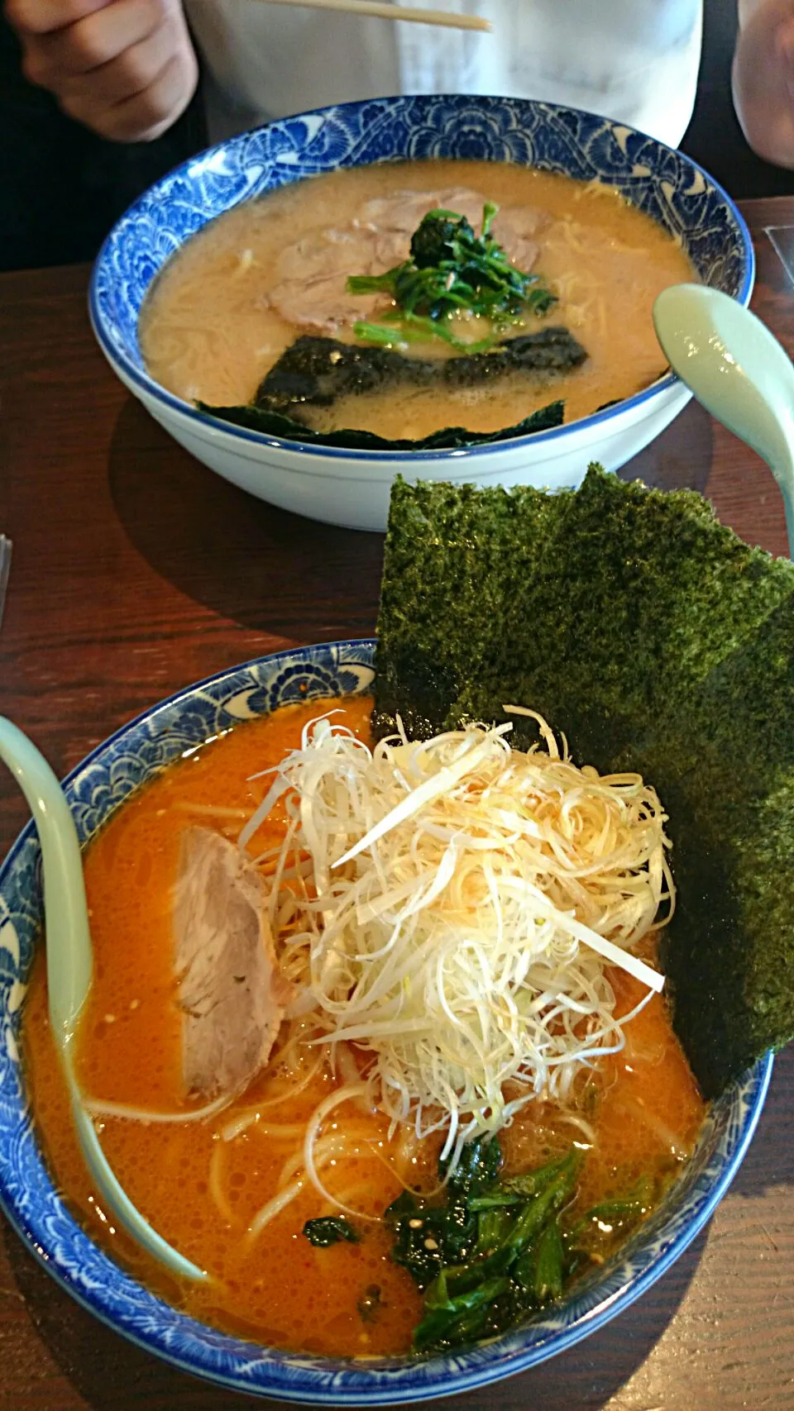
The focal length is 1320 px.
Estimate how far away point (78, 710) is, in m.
0.367
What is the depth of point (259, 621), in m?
0.386
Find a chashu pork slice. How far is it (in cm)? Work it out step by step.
Location: (222, 965)
Opposite edges: (211, 830), (231, 1093)
Apparent size = sqrt((231 - 211)^2 + (1093 - 830)^2) = 264 px
Real size: about 6.0 cm
Depth = focal length * real size / apparent size = 1320 * 6.0 / 264 = 30.0 cm
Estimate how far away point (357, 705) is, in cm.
34.6
